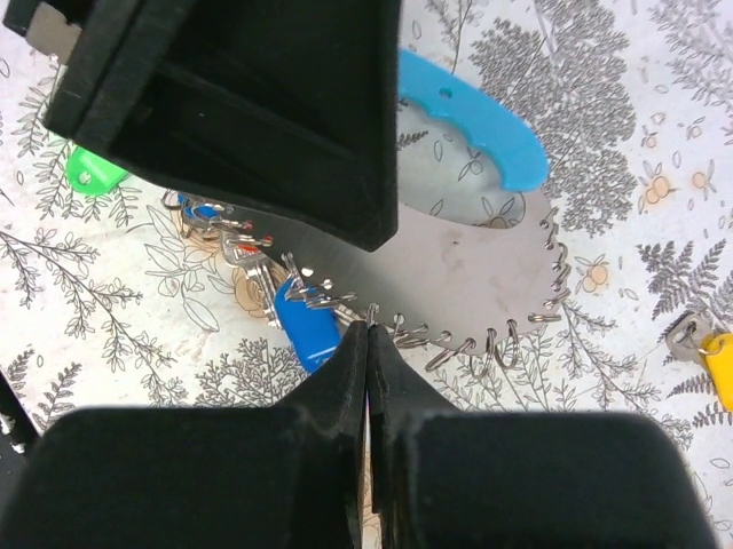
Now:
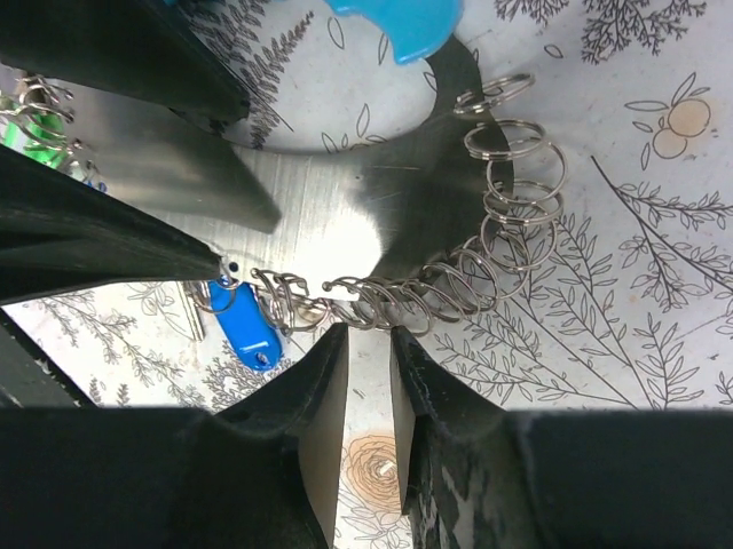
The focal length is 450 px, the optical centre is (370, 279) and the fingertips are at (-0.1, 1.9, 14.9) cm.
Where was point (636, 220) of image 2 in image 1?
[567, 320]
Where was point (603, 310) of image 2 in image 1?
[541, 371]
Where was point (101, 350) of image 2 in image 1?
[67, 319]
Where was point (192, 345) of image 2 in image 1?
[203, 337]
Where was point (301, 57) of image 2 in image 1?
[410, 153]
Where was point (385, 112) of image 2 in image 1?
[452, 209]
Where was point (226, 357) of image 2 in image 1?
[237, 355]
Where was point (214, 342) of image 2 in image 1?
[233, 339]
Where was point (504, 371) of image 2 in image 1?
[475, 404]
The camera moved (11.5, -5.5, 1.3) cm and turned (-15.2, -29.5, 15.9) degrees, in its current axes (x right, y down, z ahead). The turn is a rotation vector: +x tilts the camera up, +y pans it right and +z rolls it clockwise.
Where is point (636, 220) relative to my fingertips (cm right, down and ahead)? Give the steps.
In image 1: (567, 320)
Lens distortion: small
Corrected for the turn = (567, 320) rotated by (15.2, 29.5, -15.9) degrees = (971, 53)
Parallax in x = 971 - 636 = 335 px
Pixels from centre = 971 - 370 = 601 px
Depth = (focal length * move right - pixels from centre * move ahead) / parallax = (450 * 11.5 - 601 * 1.3) / 335 = (5175 - 781.3) / 335 = 4393.7 / 335 = 13.1 cm
Right of the camera = (x - centre x) * depth / focal length = (636 - 370) * 13.1 / 450 = 7.7 cm
Down from the camera = (y - centre y) * depth / focal length = (220 - 279) * 13.1 / 450 = -1.7 cm
From the fingertips = (right, down, depth) - fingertips = (7.7, -1.7, 13.1) - (-0.1, 1.9, 14.9) = (7.8, -3.6, -1.8) cm
Would the fingertips close on that exact spot? no
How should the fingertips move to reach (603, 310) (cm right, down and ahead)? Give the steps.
In image 1: (541, 371)
Lens distortion: small
Corrected for the turn = (541, 371) rotated by (15.2, 29.5, -15.9) degrees = (919, 146)
Parallax in x = 919 - 603 = 316 px
Pixels from centre = 919 - 370 = 549 px
Depth = (focal length * move right - pixels from centre * move ahead) / parallax = (450 * 11.5 - 549 * 1.3) / 316 = (5175 - 713.7) / 316 = 4461.3 / 316 = 14.1 cm
Right of the camera = (x - centre x) * depth / focal length = (603 - 370) * 14.1 / 450 = 7.3 cm
Down from the camera = (y - centre y) * depth / focal length = (310 - 279) * 14.1 / 450 = 1.0 cm
From the fingertips = (right, down, depth) - fingertips = (7.3, 1.0, 14.1) - (-0.1, 1.9, 14.9) = (7.4, -0.9, -0.8) cm
Would the fingertips close on that exact spot? no
